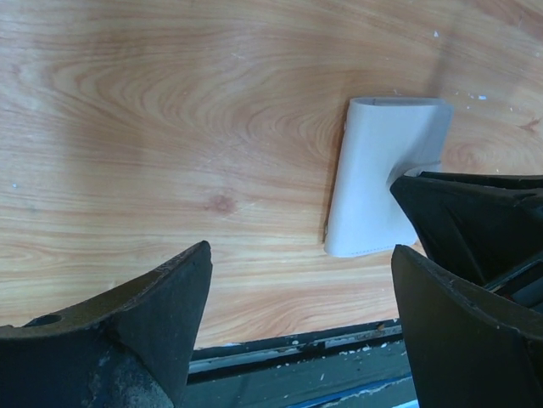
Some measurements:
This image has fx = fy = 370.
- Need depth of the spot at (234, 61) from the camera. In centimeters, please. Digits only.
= 17.8
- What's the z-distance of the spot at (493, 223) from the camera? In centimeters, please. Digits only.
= 16.7
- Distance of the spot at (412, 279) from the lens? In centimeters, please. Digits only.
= 11.8
